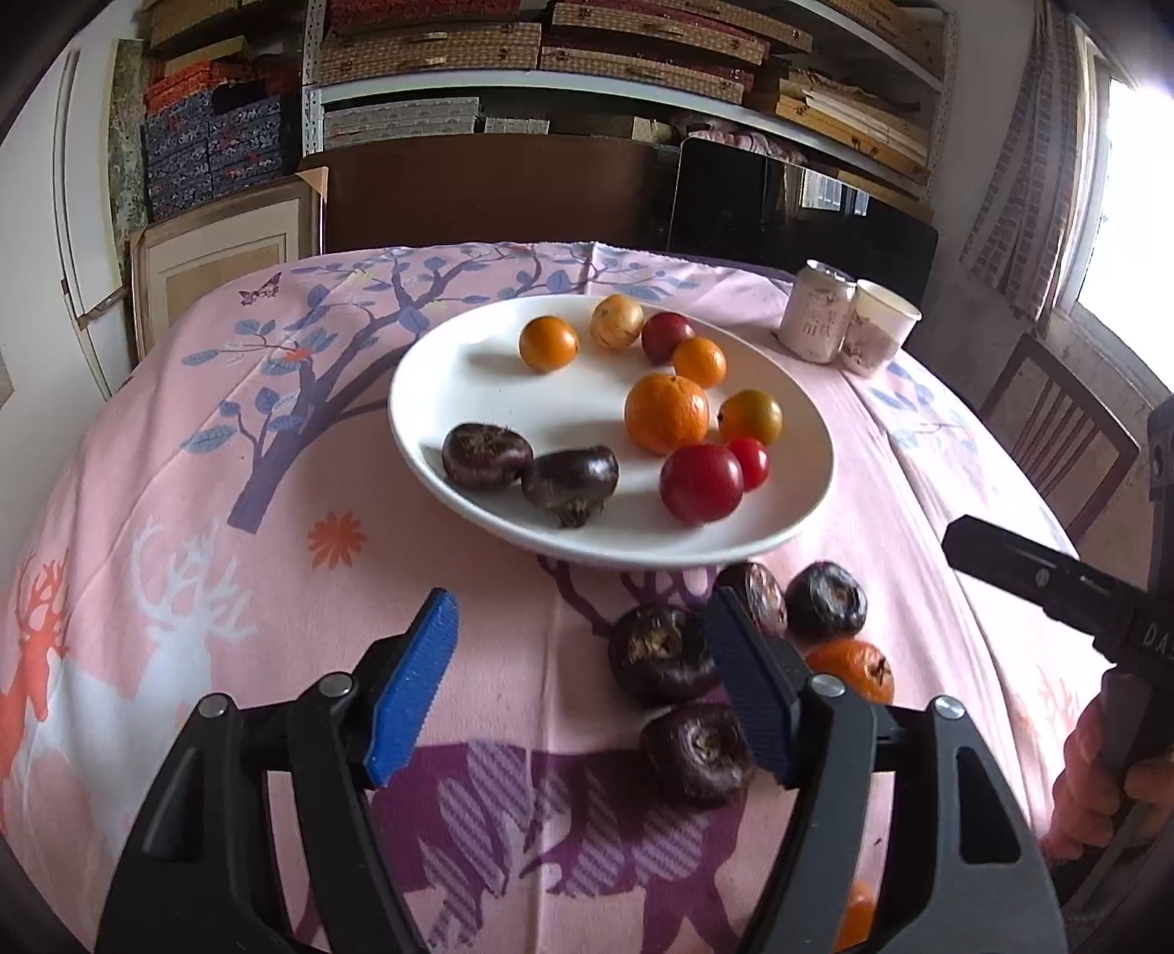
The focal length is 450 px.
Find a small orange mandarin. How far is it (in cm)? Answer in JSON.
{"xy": [666, 409], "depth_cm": 22.3}
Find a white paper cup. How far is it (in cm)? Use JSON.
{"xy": [882, 323], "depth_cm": 33.2}
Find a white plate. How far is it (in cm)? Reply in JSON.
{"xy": [462, 372], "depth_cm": 27.3}
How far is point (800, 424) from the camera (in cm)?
25.8
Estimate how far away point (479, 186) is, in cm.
89.1
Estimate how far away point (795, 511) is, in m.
0.202
